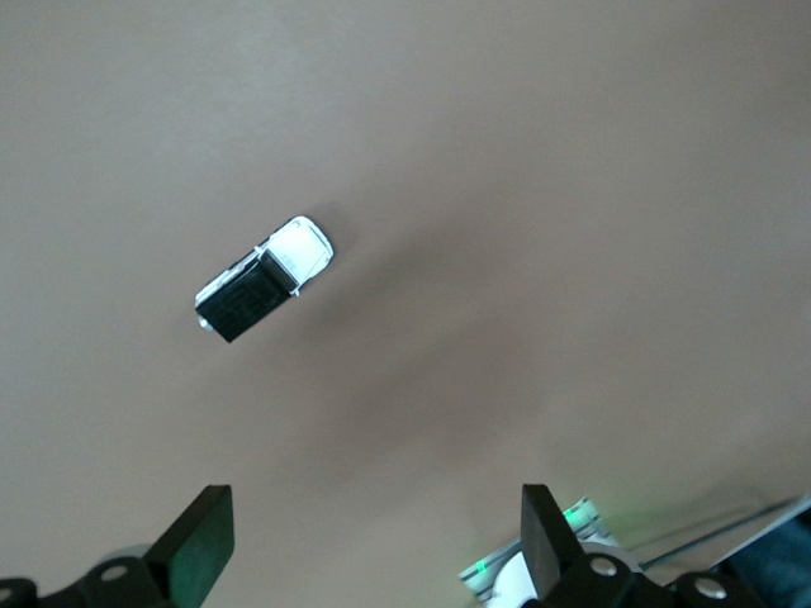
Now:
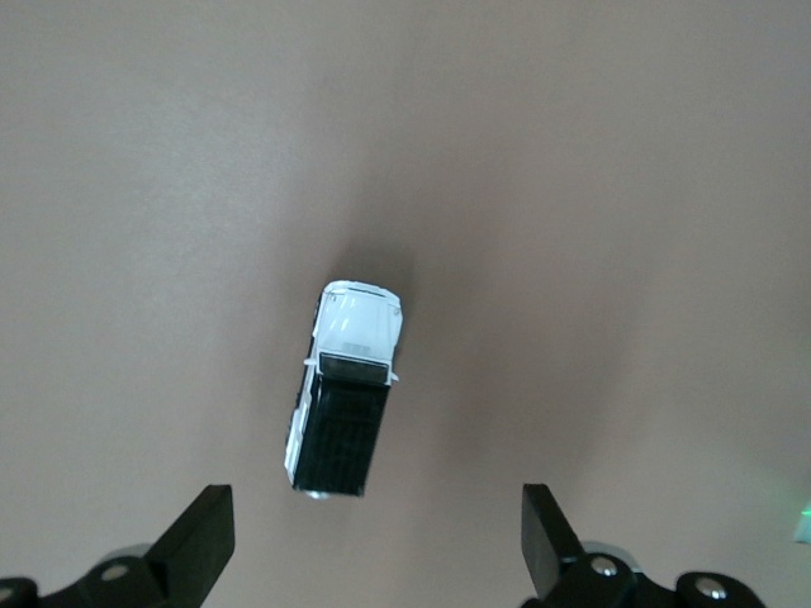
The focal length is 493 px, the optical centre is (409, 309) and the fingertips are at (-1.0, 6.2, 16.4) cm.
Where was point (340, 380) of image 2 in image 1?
[267, 271]
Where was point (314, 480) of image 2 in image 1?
[210, 314]
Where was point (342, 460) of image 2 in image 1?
[234, 315]
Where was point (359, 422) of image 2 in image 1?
[260, 301]
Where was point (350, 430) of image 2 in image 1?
[252, 301]
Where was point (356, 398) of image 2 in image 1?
[268, 287]
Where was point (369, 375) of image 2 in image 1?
[284, 281]
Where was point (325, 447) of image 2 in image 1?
[230, 300]
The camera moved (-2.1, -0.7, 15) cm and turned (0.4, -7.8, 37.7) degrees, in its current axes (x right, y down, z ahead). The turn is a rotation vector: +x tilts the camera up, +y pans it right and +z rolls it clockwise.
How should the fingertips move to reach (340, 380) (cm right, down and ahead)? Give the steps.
Match in image 1: (267, 271)
Lens distortion: small
With the camera's turn undone = (267, 271) rotated by (-0.4, 7.8, -37.7) degrees = (340, 346)
Disparity in y = 346 − 380 = -34 px
Pixels from centre = 346 − 309 = 37 px
Depth = (focal length × move down − pixels from centre × move ahead) / disparity = (493 × (-0.7) − 37 × 15) / (-34) = (-345.1 − 555) / (-34) = -900.1 / (-34) = 26.5 cm
Right of the camera = (x − centre x) × depth / focal length = (340 − 409) × 26.5 / 493 = -3.7 cm
Down from the camera = (y − centre y) × depth / focal length = (380 − 309) × 26.5 / 493 = 3.8 cm
From the fingertips = (right, down, depth) − fingertips = (-3.7, 3.8, 26.5) − (-1.0, 6.2, 16.4) = (-2.7, -2.4, 10.1) cm
Between the fingers? no
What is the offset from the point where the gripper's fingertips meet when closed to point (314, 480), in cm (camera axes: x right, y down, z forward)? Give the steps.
Match in image 1: (210, 314)
Lens distortion: small
With the camera's turn undone = (210, 314) rotated by (-0.4, 7.8, -37.7) degrees = (323, 412)
Disparity in y = 412 − 480 = -68 px
Pixels from centre = 412 − 309 = 103 px
Depth = (focal length × move down − pixels from centre × move ahead) / disparity = (493 × (-0.7) − 103 × 15) / (-68) = (-345.1 − 1545) / (-68) = -1890.1 / (-68) = 27.8 cm
Right of the camera = (x − centre x) × depth / focal length = (314 − 409) × 27.8 / 493 = -5.4 cm
Down from the camera = (y − centre y) × depth / focal length = (480 − 309) × 27.8 / 493 = 9.6 cm
From the fingertips = (right, down, depth) − fingertips = (-5.4, 9.6, 27.8) − (-1.0, 6.2, 16.4) = (-4.4, 3.4, 11.4) cm
Between the fingers? no
